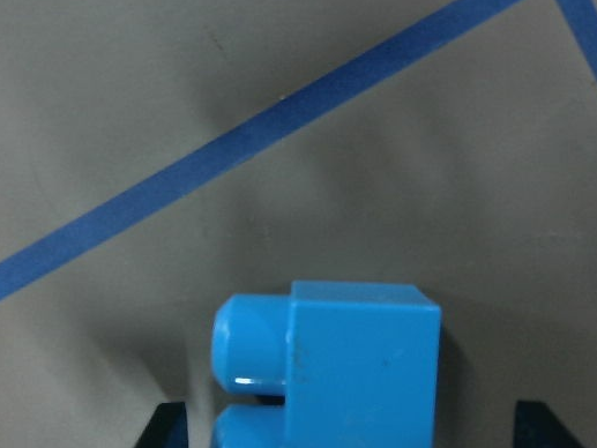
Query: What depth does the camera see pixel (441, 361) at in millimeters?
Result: 166 millimetres
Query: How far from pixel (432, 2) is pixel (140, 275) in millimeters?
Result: 119 millimetres
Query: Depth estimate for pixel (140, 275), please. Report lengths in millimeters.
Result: 162 millimetres
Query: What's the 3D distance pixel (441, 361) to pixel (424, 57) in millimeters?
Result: 94 millimetres
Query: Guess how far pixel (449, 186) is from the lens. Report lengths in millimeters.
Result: 162 millimetres
